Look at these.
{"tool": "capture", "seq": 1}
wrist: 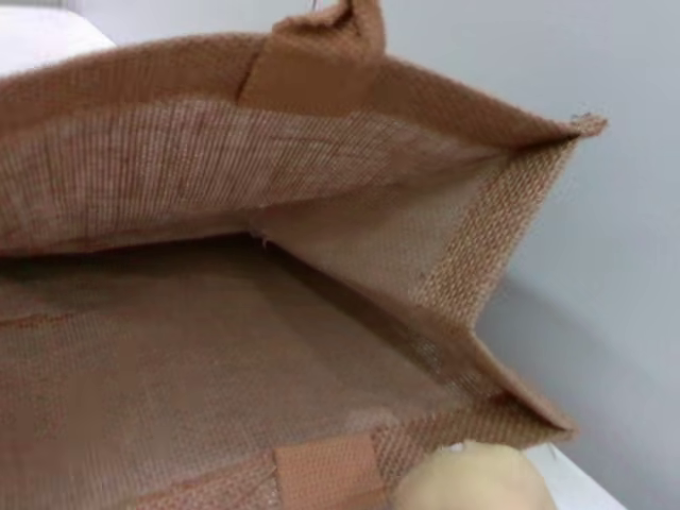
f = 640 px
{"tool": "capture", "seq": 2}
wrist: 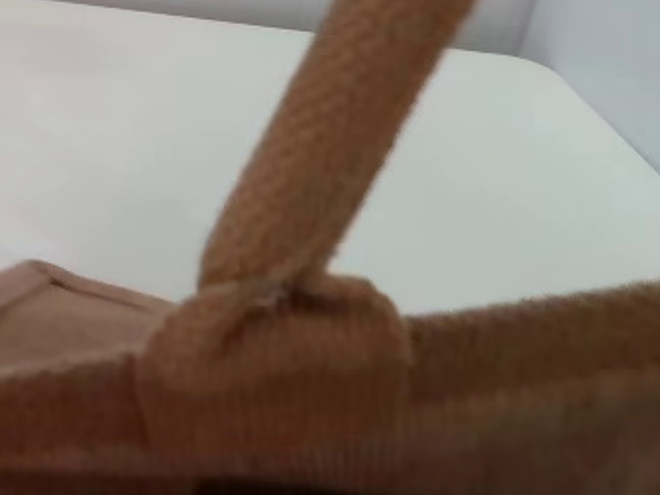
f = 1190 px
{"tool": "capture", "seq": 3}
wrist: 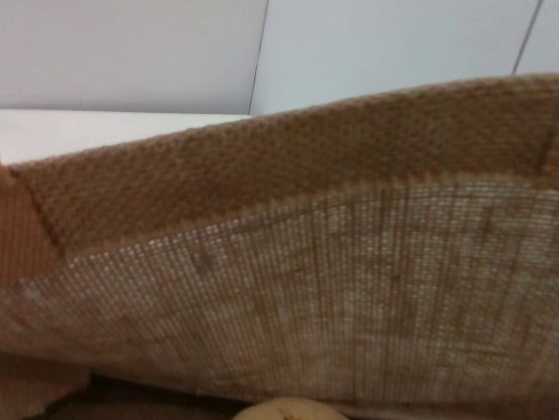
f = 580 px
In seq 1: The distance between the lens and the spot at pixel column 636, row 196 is 0.274 m.
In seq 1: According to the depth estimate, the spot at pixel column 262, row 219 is 0.298 m from the camera.
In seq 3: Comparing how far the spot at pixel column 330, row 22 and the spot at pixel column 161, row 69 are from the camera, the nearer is the spot at pixel column 330, row 22.
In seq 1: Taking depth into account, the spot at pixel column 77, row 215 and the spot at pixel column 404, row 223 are 0.123 m apart.
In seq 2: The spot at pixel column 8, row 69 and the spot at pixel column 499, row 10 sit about 0.360 m from each other.
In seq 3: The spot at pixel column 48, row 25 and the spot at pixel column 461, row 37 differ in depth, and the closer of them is the spot at pixel column 461, row 37.
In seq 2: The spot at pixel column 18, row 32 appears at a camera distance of 0.627 m.
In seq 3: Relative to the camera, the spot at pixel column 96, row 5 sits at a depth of 0.668 m.
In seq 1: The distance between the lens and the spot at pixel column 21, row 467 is 0.208 m.
